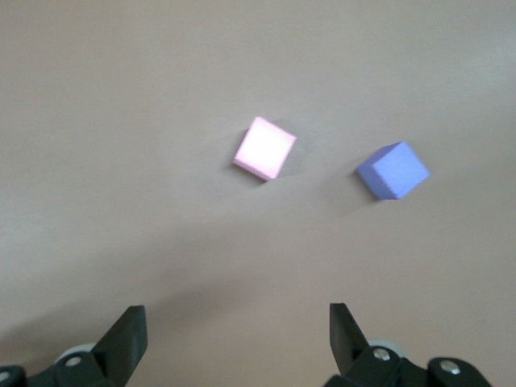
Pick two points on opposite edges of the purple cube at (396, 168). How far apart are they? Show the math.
Actual span ≈ 8.4 cm
Edges: (369, 190), (415, 154)
Apparent span = √((415 − 369)² + (190 − 154)²) = 58 px
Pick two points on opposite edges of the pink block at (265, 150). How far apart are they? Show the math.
Actual span ≈ 6.2 cm
Edges: (243, 138), (285, 161)
Apparent span = √((285 − 243)² + (161 − 138)²) = 48 px
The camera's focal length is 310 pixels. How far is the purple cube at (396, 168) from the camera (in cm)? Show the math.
Distance = focal length × actual span / apparent span = 310 × 8.4 / 58 = 44.9 cm
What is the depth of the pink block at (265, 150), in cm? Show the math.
Distance = focal length × actual span / apparent span = 310 × 6.2 / 48 = 40.0 cm
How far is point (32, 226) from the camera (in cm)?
43.2
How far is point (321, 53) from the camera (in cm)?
47.7
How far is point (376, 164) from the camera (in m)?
0.428
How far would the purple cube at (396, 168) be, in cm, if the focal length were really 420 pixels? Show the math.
Distance = focal length × actual span / apparent span = 420 × 8.4 / 58 = 60.8 cm
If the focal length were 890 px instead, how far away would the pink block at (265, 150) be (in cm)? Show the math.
Distance = focal length × actual span / apparent span = 890 × 6.2 / 48 = 115.0 cm
